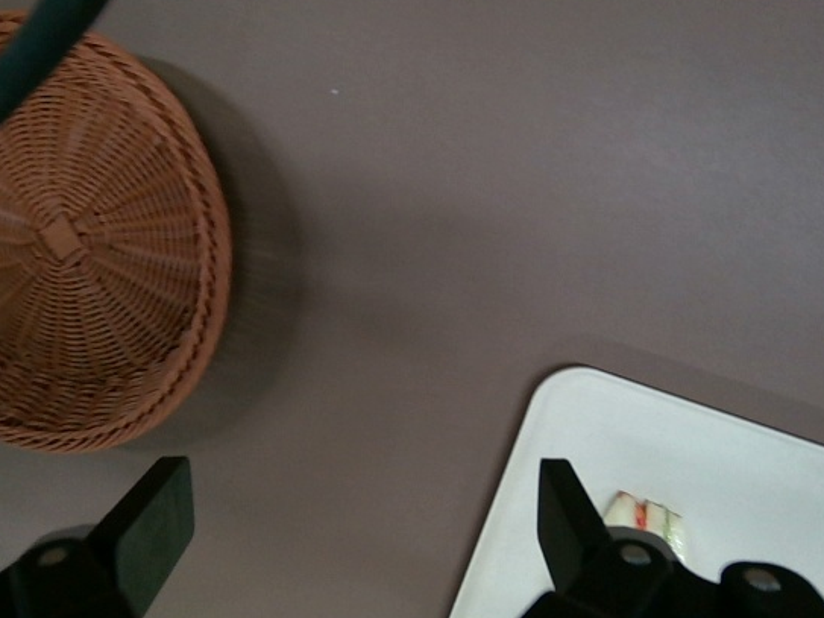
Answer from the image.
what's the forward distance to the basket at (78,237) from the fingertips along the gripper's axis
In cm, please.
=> 26.6 centimetres.
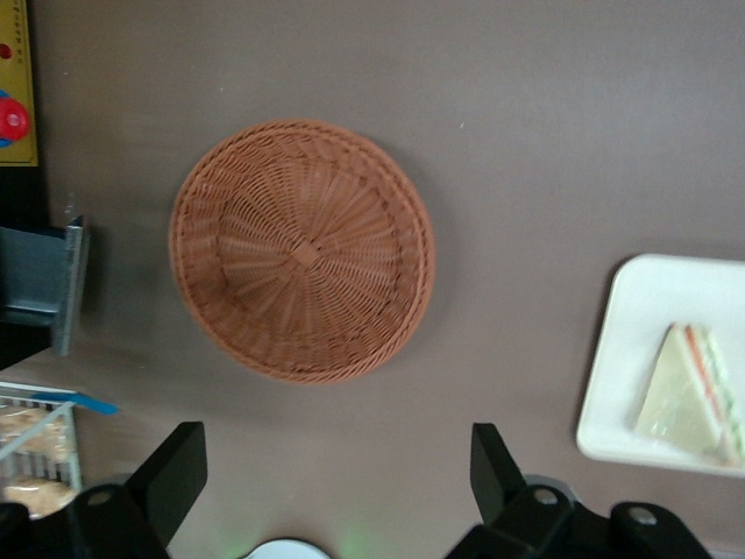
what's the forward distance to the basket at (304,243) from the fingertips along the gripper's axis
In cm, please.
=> 36.9 centimetres.
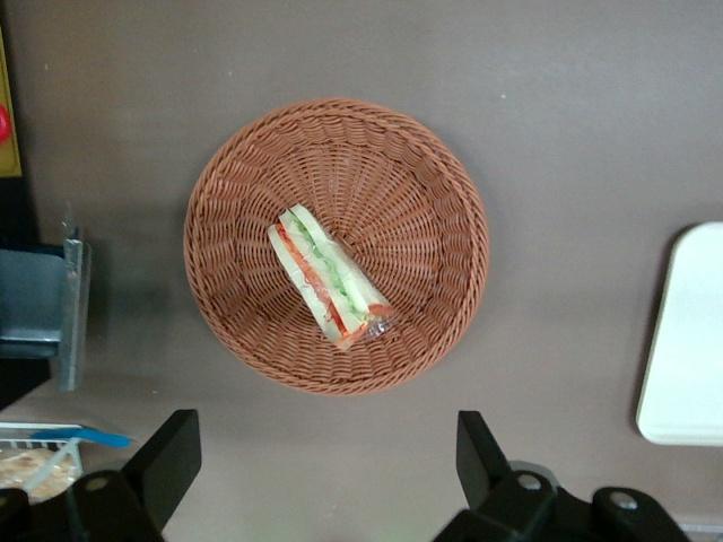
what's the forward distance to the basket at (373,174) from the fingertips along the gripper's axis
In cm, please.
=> 29.1 centimetres.
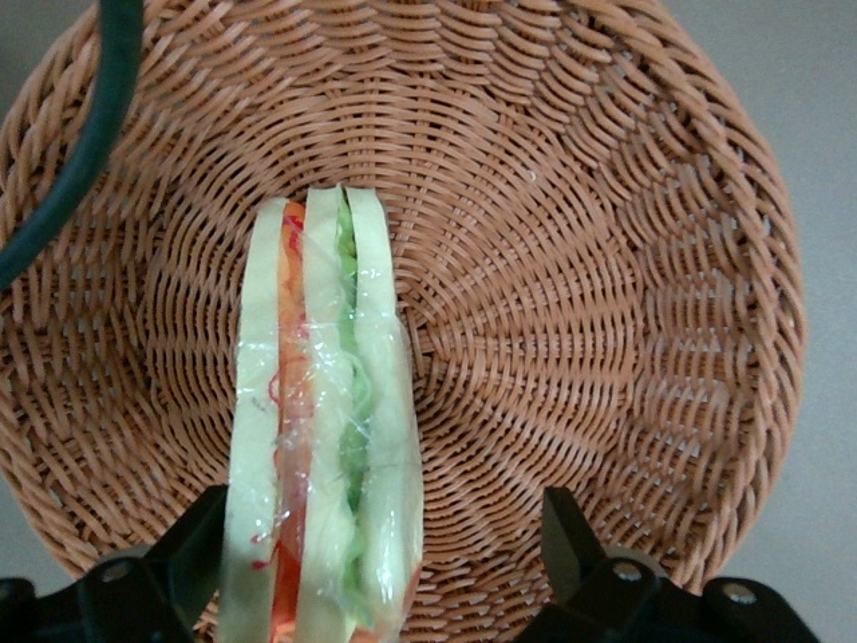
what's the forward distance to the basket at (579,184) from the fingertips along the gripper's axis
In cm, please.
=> 6.1 centimetres.
